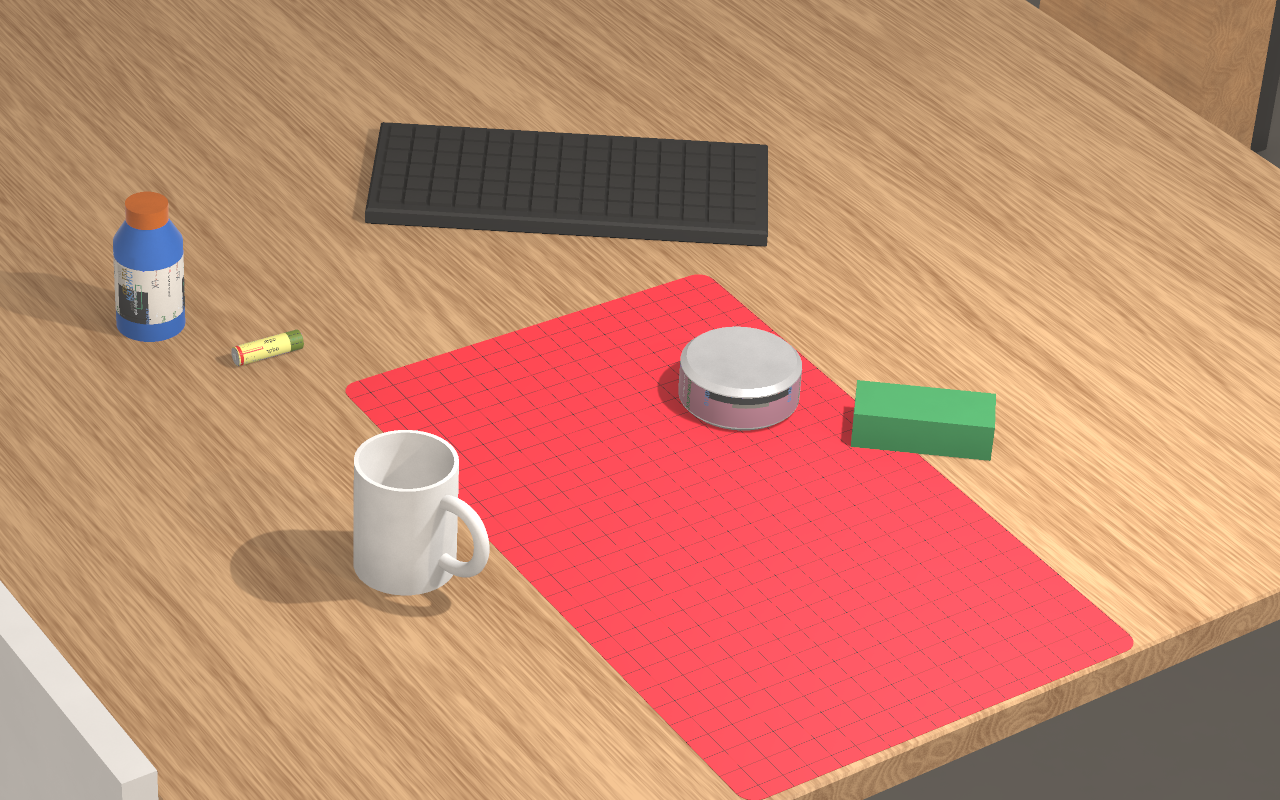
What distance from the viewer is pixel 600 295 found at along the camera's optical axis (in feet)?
8.300

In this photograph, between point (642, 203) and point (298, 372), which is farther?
point (642, 203)

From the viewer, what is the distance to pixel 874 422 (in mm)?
2376

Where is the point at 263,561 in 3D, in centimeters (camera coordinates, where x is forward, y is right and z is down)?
(225.2, -24.5, 10.5)

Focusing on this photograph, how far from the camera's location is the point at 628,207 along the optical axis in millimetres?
2599

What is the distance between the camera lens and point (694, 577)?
2.260 metres

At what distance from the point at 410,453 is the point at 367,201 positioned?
1.313ft

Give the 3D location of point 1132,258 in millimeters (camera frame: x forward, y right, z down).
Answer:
(2608, 371, -106)

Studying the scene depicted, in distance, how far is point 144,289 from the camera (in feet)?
7.959

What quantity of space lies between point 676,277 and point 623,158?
145 mm

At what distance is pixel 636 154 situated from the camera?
2663 millimetres

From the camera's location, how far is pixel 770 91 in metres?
2.787

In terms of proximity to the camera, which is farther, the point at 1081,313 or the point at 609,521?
the point at 1081,313

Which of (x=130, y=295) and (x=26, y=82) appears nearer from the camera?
(x=130, y=295)

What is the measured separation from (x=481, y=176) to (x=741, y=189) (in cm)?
19.8

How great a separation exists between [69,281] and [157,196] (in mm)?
129

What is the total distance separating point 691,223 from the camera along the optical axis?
2591 millimetres
